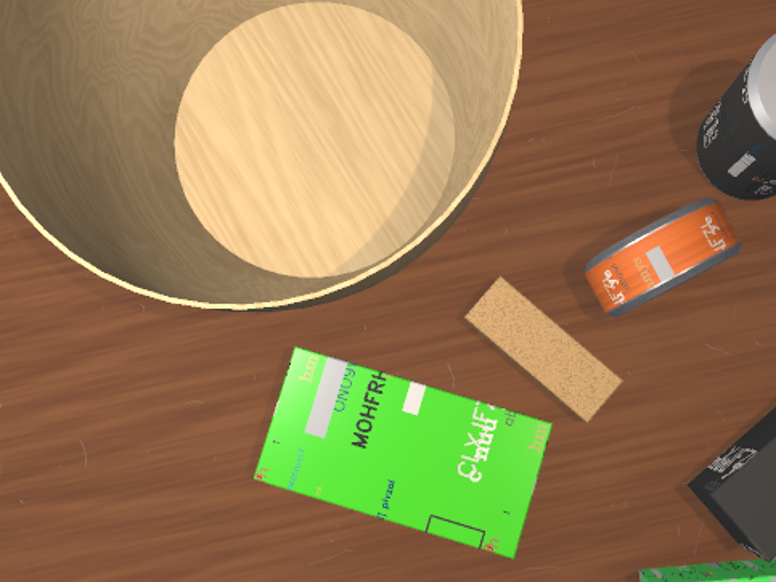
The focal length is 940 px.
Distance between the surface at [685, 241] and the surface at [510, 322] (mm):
114
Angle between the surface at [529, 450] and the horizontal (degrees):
0
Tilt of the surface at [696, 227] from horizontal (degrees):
20
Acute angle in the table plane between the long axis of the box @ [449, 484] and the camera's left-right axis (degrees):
17
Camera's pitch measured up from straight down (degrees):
9
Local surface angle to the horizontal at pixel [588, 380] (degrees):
0
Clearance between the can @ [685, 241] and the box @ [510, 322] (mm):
23
